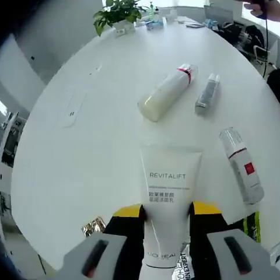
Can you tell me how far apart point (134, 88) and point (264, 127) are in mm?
314

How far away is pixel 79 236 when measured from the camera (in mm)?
169

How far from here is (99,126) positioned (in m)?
0.262

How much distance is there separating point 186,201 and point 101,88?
35.2 centimetres

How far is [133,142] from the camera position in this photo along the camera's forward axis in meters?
0.220

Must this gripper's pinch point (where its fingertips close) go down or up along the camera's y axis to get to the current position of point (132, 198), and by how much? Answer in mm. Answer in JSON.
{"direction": "down", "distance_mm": 32}

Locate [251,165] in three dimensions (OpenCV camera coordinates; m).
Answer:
(0.153, 0.034, 0.116)

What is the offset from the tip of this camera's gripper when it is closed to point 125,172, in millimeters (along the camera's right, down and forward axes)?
(-46, -4, 80)

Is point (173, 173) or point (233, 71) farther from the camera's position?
point (233, 71)

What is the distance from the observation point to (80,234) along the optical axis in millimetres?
170

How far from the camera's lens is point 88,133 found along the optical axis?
0.264 m

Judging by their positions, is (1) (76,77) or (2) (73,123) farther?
(1) (76,77)

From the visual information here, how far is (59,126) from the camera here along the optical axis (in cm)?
32.1

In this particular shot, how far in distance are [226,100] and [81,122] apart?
1.128 ft

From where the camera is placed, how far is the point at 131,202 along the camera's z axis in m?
0.175

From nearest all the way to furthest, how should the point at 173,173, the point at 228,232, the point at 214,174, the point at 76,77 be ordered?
the point at 228,232
the point at 173,173
the point at 214,174
the point at 76,77

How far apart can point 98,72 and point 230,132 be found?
458mm

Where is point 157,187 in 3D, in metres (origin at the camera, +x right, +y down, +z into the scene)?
(0.014, 0.041, 0.099)

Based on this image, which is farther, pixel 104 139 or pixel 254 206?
pixel 104 139

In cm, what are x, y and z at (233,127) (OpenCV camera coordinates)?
(17.0, -2.6, 17.6)

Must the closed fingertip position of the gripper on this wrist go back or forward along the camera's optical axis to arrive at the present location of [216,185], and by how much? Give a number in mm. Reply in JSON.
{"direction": "forward", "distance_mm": 29}

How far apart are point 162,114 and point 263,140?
0.688 ft

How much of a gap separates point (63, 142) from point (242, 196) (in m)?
0.396

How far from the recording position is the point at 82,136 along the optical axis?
267 mm

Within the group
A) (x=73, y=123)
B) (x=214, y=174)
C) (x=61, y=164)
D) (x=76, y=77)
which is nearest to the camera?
(x=214, y=174)

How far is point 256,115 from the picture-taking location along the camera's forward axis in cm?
16.9

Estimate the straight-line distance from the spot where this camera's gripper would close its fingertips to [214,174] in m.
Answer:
0.097
